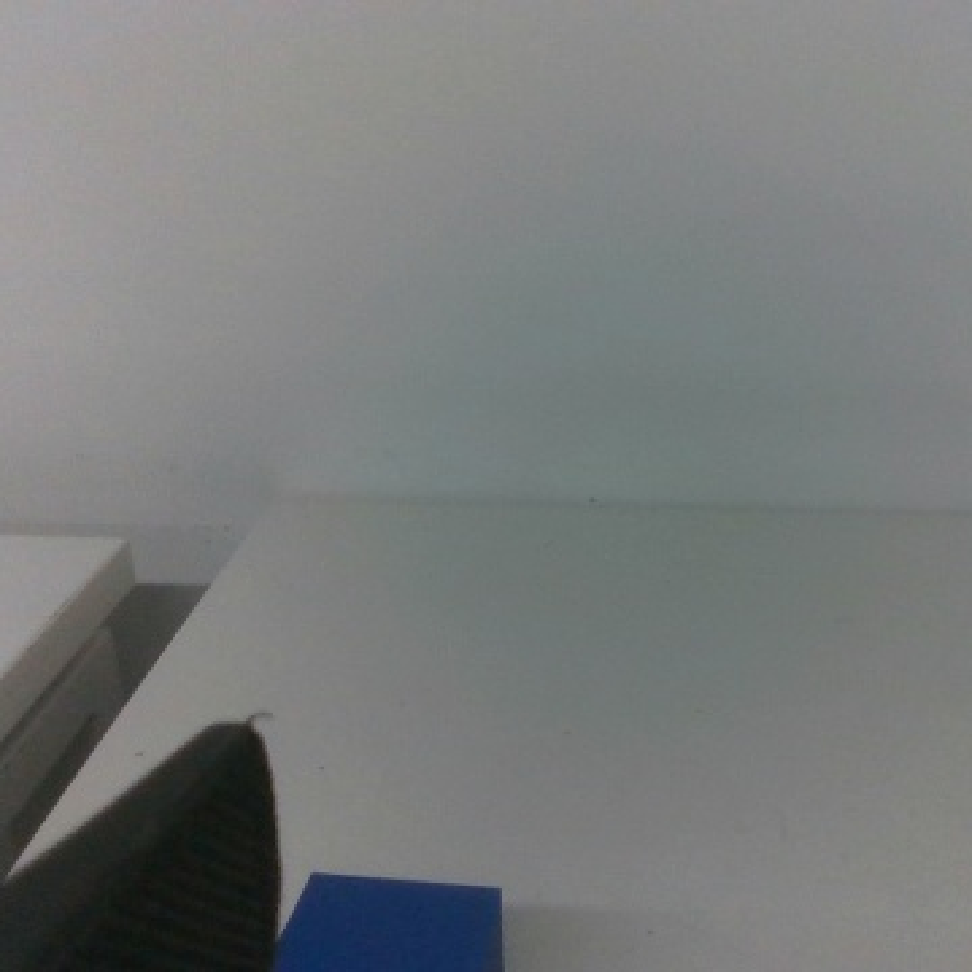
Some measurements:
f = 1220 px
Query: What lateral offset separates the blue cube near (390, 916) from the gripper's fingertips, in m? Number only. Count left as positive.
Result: 0.058
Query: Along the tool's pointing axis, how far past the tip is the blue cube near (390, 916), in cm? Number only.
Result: 14.4
